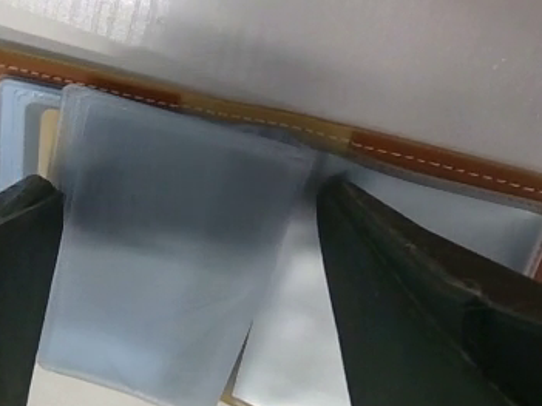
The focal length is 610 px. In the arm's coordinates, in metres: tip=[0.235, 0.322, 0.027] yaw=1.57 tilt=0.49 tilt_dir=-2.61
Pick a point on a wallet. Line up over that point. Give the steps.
Wallet: pixel (533, 221)
Going straight down, the gripper lands at: (196, 189)
Gap right in the picture: about 0.080 m
Gap up in the picture: about -0.003 m
Picture right, in the arm's axes = (cos(yaw), sin(yaw)) = (cos(1.57), sin(1.57)) = (0.001, 1.000)
Picture up, in the arm's axes = (-sin(yaw), cos(yaw)) = (-1.000, 0.001)
Move = gap right * picture right + gap up * picture up = 0.080 * (0.001, 1.000) + (-0.003) * (-1.000, 0.001) = (0.003, 0.080) m
Target = tip + move = (0.235, 0.322) + (0.003, 0.080) = (0.238, 0.402) m
Distance to move = sqrt(0.003^2 + 0.080^2) = 0.080 m
Lined up already (within 0.02 m)? 0.080 >= 0.02, so no
